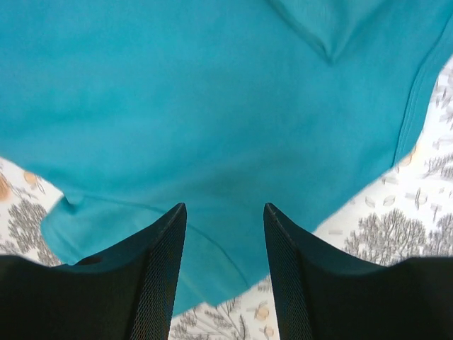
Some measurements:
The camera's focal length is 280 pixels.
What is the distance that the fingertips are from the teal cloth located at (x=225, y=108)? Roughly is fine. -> I'd put it at 8cm.
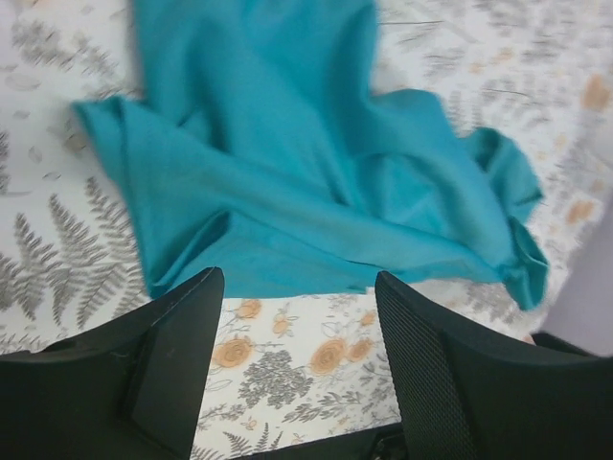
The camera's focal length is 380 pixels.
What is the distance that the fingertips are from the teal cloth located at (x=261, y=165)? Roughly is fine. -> I'd put it at 8cm.
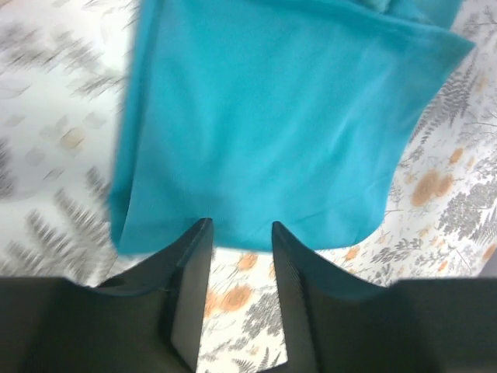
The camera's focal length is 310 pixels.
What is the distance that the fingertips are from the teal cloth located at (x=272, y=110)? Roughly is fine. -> I'd put it at 8cm.
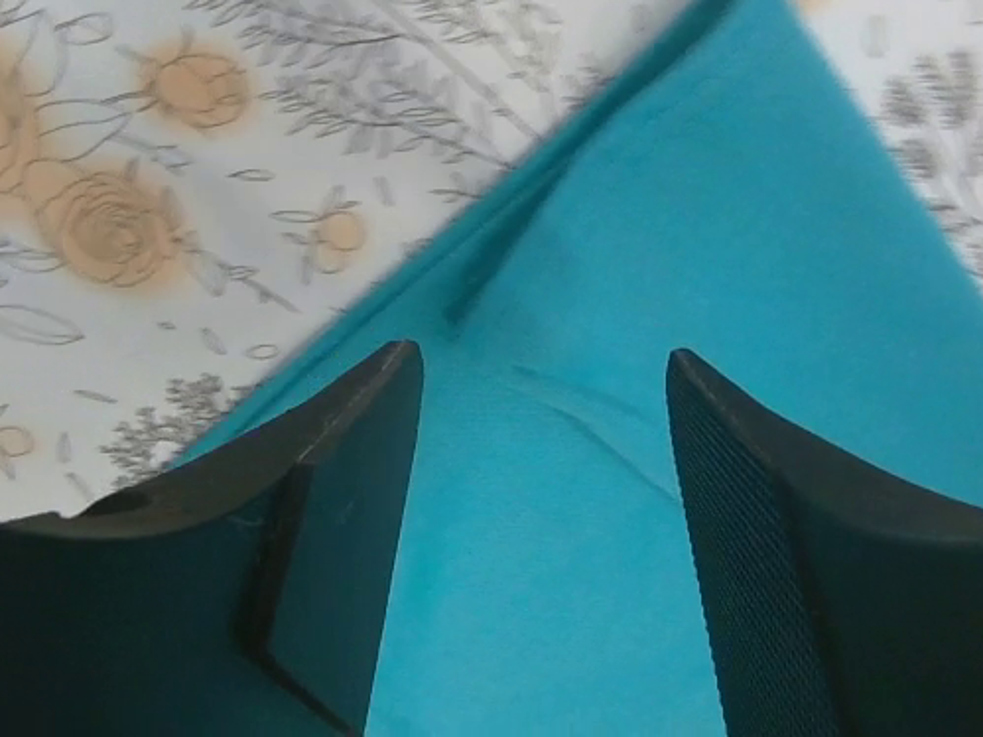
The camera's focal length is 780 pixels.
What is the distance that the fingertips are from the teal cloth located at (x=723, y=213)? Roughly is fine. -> I'd put it at 8cm.
